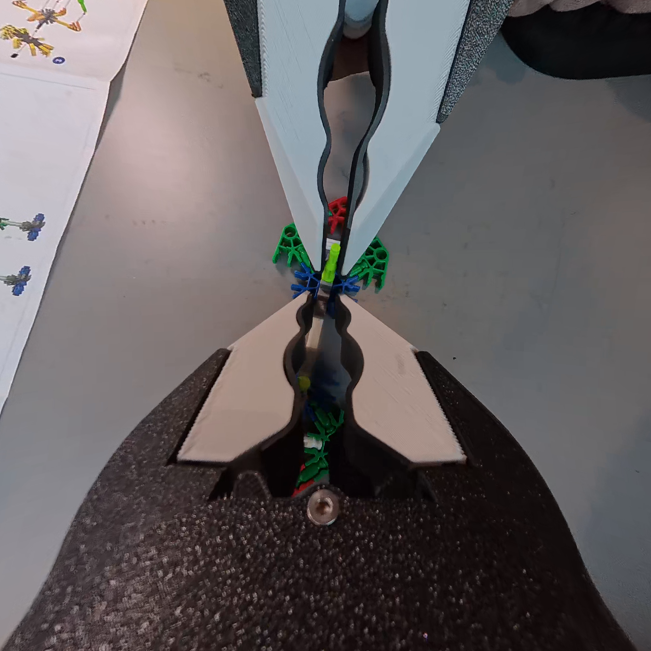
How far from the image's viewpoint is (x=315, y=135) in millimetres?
100

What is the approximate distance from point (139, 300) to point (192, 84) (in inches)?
5.79

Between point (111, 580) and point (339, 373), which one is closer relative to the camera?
point (111, 580)

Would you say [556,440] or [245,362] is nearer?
[245,362]

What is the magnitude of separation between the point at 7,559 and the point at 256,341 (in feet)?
0.51

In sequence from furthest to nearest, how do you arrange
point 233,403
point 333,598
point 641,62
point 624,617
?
point 641,62, point 624,617, point 233,403, point 333,598

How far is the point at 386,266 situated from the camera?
0.543 ft

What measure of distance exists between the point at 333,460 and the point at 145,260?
0.15 meters

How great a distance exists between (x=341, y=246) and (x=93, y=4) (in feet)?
0.83

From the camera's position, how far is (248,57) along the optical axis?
3.56 inches

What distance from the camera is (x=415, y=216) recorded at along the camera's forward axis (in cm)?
18.1

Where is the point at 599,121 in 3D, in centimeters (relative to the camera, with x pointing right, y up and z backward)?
(20.2, 15.0, -20.8)

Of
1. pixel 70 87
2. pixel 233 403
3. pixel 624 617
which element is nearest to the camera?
pixel 233 403

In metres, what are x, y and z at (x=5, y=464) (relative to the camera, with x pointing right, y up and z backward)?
(-0.150, -0.065, -0.135)

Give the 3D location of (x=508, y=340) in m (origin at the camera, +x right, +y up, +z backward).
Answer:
(0.110, -0.009, -0.169)

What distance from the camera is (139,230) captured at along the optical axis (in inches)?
6.45

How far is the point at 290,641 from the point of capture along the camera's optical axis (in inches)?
1.50

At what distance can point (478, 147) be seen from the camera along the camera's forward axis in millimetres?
195

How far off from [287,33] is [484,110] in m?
0.18

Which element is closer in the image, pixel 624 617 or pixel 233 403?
pixel 233 403

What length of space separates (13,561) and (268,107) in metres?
0.22

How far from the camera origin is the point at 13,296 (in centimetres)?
15.1

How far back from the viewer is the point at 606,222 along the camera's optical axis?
0.19m
